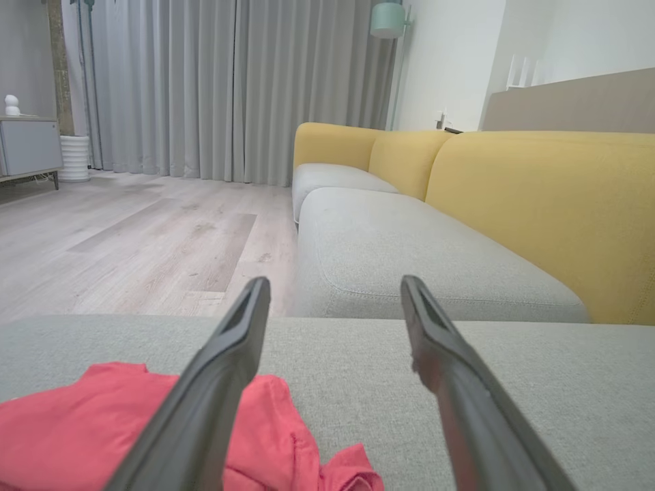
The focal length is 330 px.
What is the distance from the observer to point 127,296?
43.60 inches

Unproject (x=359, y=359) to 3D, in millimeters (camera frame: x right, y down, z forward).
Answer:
(31, 112, 320)

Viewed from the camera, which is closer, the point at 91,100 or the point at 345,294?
the point at 345,294

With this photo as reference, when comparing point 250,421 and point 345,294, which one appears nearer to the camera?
point 250,421

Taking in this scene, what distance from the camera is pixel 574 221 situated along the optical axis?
767mm

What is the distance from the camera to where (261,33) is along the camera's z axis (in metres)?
3.20

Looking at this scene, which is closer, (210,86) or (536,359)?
(536,359)

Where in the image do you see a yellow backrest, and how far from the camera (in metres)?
[578,204], 0.765 metres

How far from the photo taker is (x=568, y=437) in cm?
23.8

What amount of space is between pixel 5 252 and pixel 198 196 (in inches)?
57.21

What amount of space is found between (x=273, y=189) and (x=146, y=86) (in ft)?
5.08

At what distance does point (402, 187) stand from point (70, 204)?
2042mm

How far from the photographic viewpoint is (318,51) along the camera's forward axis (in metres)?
3.31

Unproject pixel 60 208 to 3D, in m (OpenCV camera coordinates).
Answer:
(-1.585, -0.221, 1.976)

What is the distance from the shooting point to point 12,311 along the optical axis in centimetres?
95.2

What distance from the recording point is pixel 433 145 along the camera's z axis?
5.403 feet

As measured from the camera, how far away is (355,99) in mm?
3477

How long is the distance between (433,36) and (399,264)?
97.72 inches
